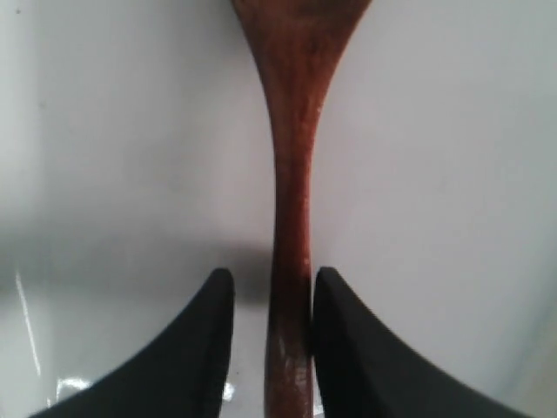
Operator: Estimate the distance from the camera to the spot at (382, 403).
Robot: approximately 63 mm
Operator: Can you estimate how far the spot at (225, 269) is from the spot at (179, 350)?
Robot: approximately 40 mm
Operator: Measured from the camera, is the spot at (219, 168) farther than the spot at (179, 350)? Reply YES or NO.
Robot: YES
